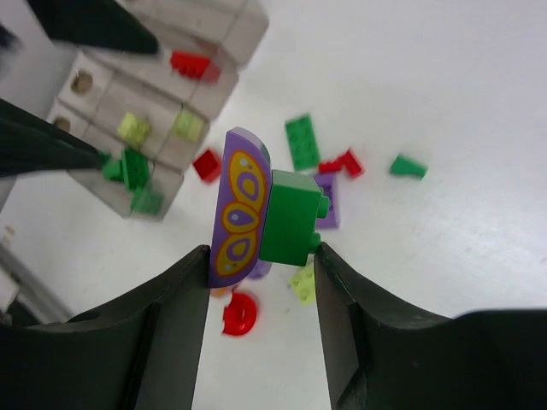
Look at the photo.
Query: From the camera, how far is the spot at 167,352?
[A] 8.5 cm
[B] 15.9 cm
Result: A
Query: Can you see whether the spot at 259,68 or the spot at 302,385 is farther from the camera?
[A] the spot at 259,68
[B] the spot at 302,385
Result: A
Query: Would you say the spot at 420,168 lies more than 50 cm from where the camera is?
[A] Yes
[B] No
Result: B
